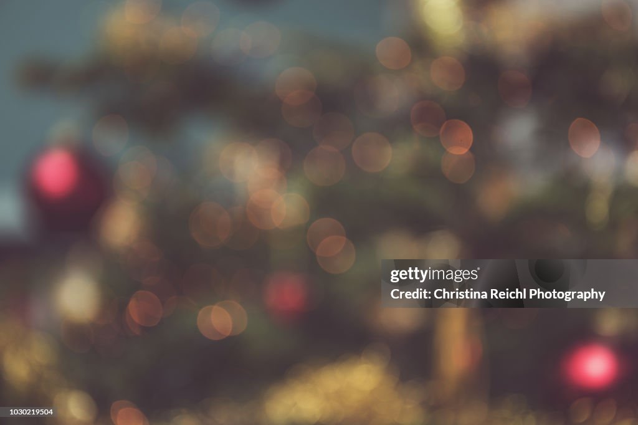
required jaw opening for the red ornament ball @ 65,188 (cm)	6.5
